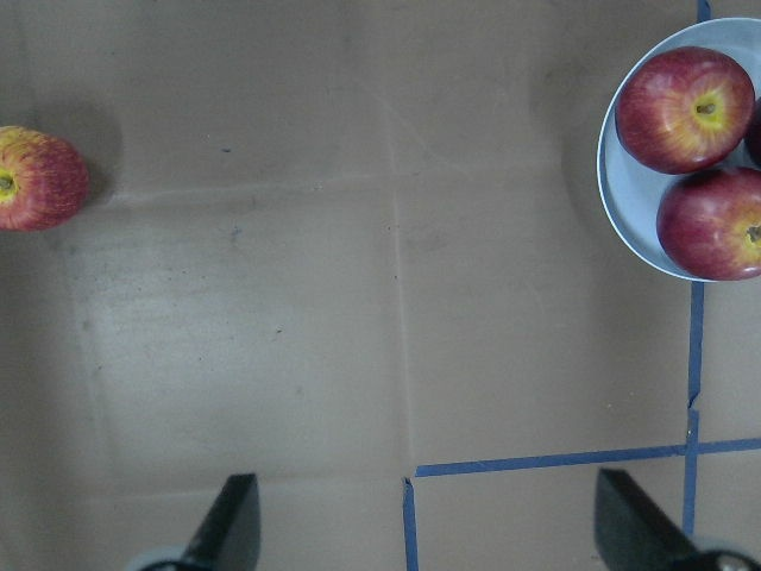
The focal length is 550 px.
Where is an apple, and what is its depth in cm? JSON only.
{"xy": [685, 106], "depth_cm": 33.2}
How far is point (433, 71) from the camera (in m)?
0.395
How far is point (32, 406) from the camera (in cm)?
43.8
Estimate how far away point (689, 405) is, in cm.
44.6
